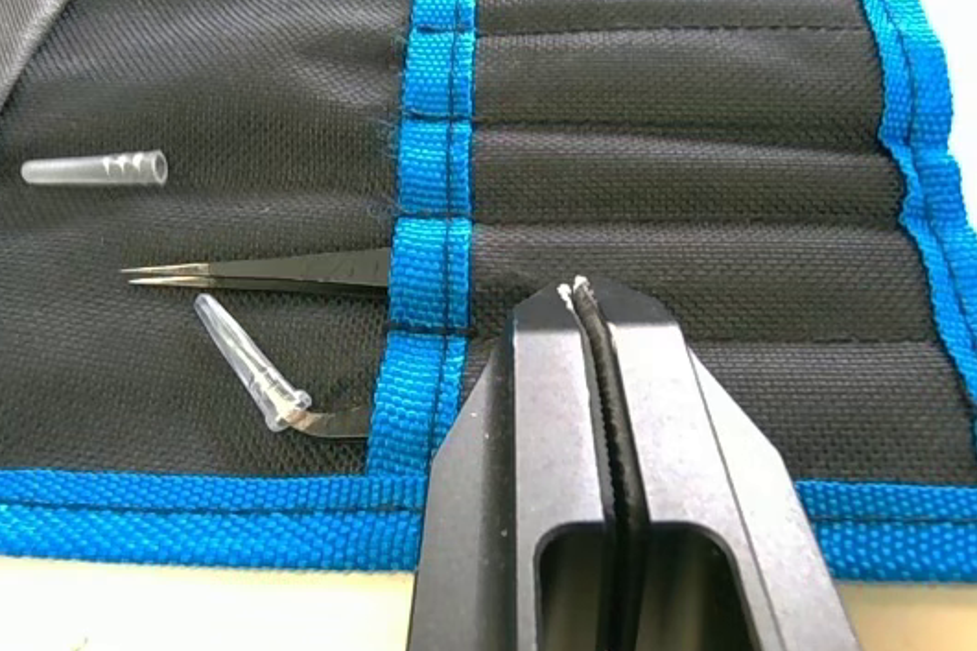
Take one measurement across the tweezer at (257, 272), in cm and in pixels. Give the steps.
Actual span ≈ 4.2 cm
Opposite edges: (122, 272), (388, 272)
Span in the image = 388 − 122 = 266 px
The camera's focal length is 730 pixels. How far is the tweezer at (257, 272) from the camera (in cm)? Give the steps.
Distance = focal length × actual span / span in the image = 730 × 4.2 / 266 = 11.5 cm
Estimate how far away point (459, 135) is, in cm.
11.8
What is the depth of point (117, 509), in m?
0.096
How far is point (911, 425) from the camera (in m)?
0.096
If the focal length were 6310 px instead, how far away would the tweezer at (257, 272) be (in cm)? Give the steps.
Distance = focal length × actual span / span in the image = 6310 × 4.2 / 266 = 99.6 cm
